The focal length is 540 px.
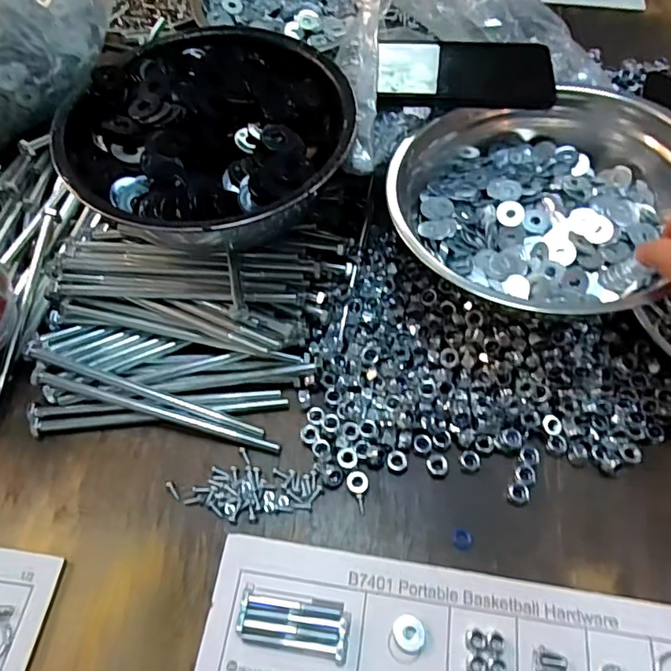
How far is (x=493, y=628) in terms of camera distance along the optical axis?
1.224ft

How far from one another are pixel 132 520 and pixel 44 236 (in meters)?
0.288

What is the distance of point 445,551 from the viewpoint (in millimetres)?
402

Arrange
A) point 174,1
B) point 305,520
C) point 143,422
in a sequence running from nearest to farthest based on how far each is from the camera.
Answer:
1. point 305,520
2. point 143,422
3. point 174,1

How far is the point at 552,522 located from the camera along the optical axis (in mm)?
412

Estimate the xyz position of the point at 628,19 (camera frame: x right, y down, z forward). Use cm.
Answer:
(42.3, -45.5, 77.4)

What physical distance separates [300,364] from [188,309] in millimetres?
107

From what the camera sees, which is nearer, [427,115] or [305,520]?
[305,520]

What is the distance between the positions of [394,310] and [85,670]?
35.2cm

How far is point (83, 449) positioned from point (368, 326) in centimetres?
26.1

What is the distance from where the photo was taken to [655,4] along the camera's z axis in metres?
0.784

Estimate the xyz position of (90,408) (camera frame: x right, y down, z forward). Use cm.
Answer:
(-21.1, 6.3, 46.3)

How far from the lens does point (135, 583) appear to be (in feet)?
1.305

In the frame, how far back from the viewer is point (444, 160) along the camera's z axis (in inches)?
19.74

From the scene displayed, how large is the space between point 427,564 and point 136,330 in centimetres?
31.7

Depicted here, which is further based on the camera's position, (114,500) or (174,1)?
(174,1)

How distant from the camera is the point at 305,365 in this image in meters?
0.460

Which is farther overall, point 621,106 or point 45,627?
point 621,106

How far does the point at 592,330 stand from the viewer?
45.6 cm

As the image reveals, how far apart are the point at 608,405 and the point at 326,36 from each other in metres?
0.450

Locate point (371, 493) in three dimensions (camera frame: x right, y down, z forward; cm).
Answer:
(2.8, 12.5, 42.4)

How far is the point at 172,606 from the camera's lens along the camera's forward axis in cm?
38.7

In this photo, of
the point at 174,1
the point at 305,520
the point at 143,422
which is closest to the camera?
the point at 305,520
